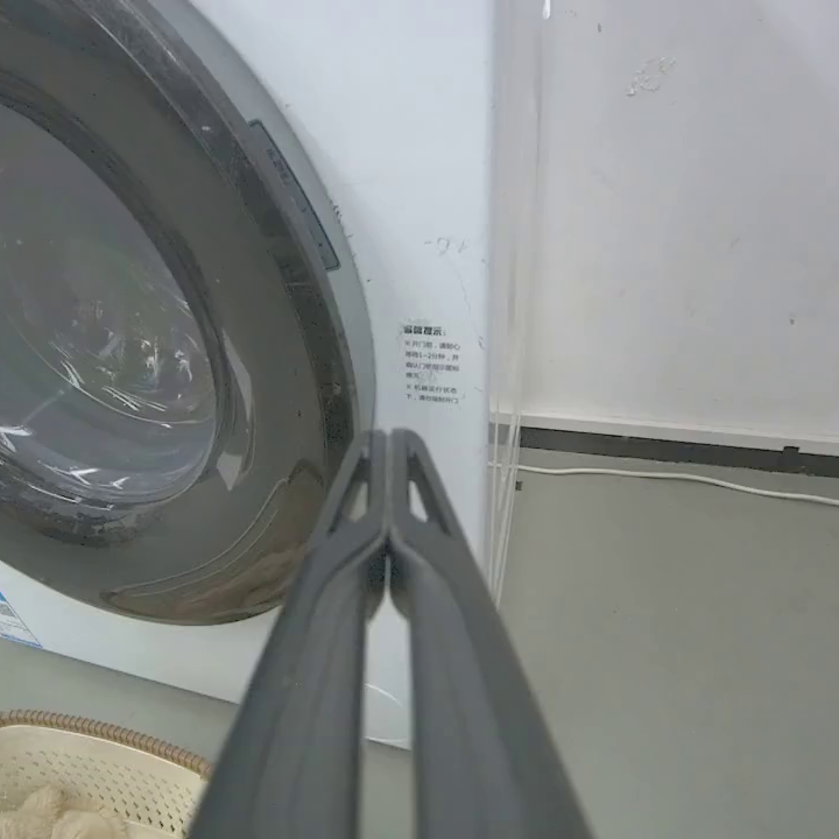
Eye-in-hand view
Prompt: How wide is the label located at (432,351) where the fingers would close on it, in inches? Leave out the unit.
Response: 1.2

